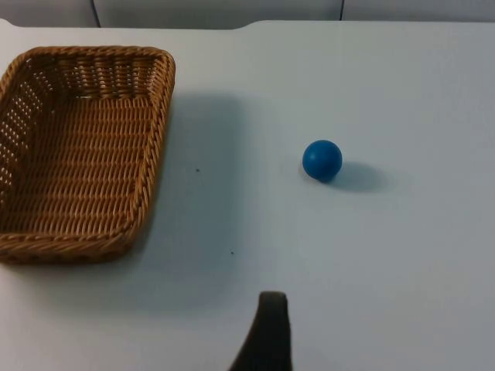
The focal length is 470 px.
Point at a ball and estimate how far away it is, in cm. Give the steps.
Location: (321, 160)
Endpoints: (313, 178), (332, 141)
Span in the image = √((332 − 313)² + (178 − 141)²) = 42 px
Real span ≈ 4.5 cm
Distance = focal length × real span / span in the image = 470 × 4.5 / 42 = 50.4 cm
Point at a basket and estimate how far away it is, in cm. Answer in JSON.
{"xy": [78, 147], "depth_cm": 55.2}
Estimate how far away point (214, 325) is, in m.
0.416
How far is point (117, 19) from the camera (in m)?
0.800
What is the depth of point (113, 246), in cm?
43.1
